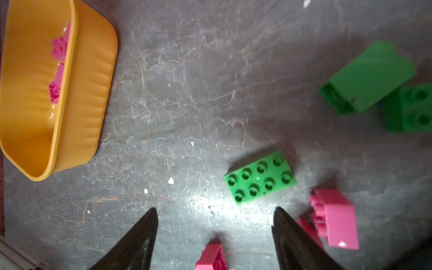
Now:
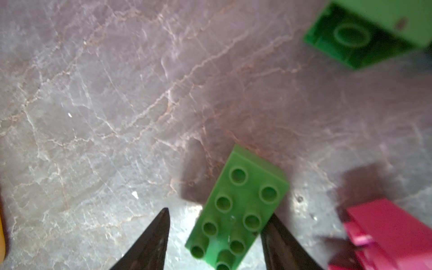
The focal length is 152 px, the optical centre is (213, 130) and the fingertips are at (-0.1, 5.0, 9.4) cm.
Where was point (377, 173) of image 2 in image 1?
[337, 174]
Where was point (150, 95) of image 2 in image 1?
[222, 90]
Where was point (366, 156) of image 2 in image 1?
[334, 163]
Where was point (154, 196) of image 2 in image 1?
[204, 148]
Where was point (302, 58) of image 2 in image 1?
[315, 99]
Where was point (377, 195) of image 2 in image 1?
[333, 186]
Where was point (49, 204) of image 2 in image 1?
[135, 133]
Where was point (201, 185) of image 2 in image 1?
[235, 150]
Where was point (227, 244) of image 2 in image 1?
[248, 188]
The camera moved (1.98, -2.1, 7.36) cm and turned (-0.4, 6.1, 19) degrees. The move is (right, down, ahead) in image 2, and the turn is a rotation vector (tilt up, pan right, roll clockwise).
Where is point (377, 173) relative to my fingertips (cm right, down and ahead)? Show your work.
Match in image 1: (337, 174)
Lens distortion: small
Without the rotation = (337, 174) rotated by (0.4, -6.1, -19) degrees = (319, 133)
Parallax in x = 319 − 377 = -58 px
Pixels from centre = 319 − 213 = 106 px
Depth = (focal length × move right − pixels from centre × move ahead) ÷ parallax = (152 × 1.98 − 106 × 7.36) ÷ (-58) = (300.96 − 780.16) ÷ (-58) = -479.2 ÷ (-58) = 8.3 cm
Right of the camera ≈ 9.0 cm
Down from the camera ≈ 2.2 cm
From the fingertips = (right, down, depth) − fingertips = (9.0, 2.2, 8.3) − (-0.1, 5.0, 9.4) = (9.1, -2.8, -1.1) cm
Between the fingers? no
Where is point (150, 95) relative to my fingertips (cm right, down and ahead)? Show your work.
Match in image 1: (222, 90)
Lens distortion: small
Without the rotation = (222, 90) rotated by (0.4, -6.1, -19) degrees = (192, 91)
Parallax in x = 192 − 150 = 42 px
Pixels from centre = 192 − 213 = -21 px
Depth = (focal length × move right − pixels from centre × move ahead) ÷ parallax = (152 × 1.98 − (-21) × 7.36) ÷ 42 = (300.96 − (-154.56)) ÷ 42 = 455.52 ÷ 42 = 10.8 cm
Right of the camera = (x − centre x) × depth ÷ focal length = (150 − 213) × 10.8 ÷ 152 = -4.5 cm
Down from the camera = (y − centre y) × depth ÷ focal length = (95 − 130) × 10.8 ÷ 152 = -2.5 cm
From the fingertips = (right, down, depth) − fingertips = (-4.5, -2.5, 10.8) − (-0.1, 5.0, 9.4) = (-4.4, -7.5, 1.4) cm
Between the fingers? no
